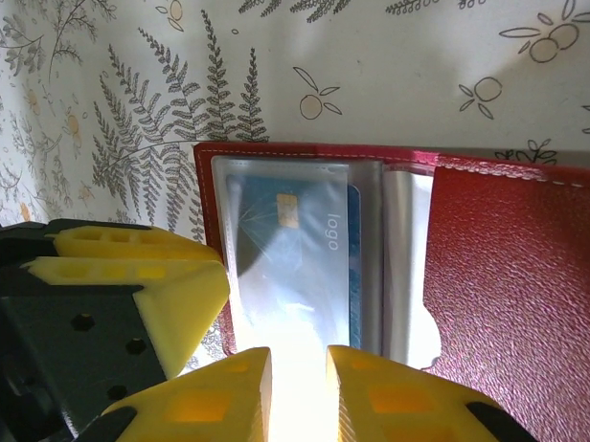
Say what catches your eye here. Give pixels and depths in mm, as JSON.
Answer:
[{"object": "blue card", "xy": [298, 255], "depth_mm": 124}]

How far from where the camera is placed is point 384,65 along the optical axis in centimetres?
10.2

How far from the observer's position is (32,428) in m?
0.123

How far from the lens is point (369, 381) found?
0.233 feet

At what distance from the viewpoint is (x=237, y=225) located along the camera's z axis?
139mm

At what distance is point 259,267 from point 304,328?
27mm

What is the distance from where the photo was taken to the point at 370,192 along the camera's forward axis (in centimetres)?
10.5

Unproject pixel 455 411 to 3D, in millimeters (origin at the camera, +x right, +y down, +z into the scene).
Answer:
(26, 31, 60)

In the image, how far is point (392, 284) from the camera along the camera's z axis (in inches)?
4.46

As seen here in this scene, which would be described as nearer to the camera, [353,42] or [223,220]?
[353,42]

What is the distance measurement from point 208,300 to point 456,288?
0.275 ft

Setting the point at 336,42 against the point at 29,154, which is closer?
the point at 336,42

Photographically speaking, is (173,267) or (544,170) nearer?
(544,170)

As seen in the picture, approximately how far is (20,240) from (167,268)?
53mm

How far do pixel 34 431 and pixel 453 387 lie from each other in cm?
13.4

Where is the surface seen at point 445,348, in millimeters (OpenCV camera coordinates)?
(43, 37, 107)

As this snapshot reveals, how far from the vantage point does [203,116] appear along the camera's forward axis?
0.154 m

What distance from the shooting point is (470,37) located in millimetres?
88
